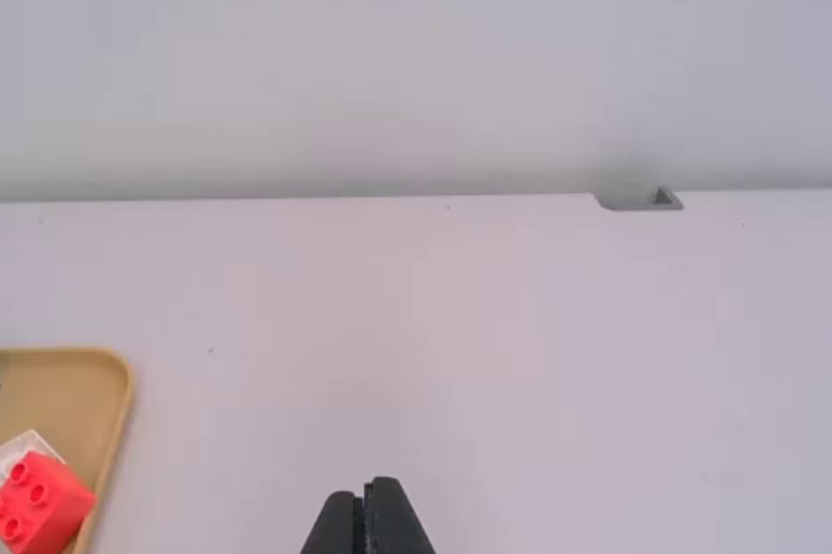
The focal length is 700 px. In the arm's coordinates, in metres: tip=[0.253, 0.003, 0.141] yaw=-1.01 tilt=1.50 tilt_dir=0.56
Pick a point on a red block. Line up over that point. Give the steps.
Red block: at (40, 506)
Spot straight below the gripper: below the image
Error right in the image: about -0.130 m
Error up in the image: about 0.133 m
Image right, in the arm's axes = (cos(yaw), sin(yaw)) = (cos(-1.01), sin(-1.01)) = (0.532, -0.847)
Image up, in the arm's axes = (-sin(yaw), cos(yaw)) = (0.847, 0.532)
Move = error right * image right + error up * image up = -0.130 * (0.532, -0.847) + 0.133 * (0.847, 0.532) = (0.043, 0.181) m
New position = tip + move = (0.253, 0.003) + (0.043, 0.181) = (0.296, 0.184) m
Length of the move = sqrt(0.043^2 + 0.181^2) = 0.186 m
Lined up before moving (within 0.02 m)? 0.186 >= 0.02, so no
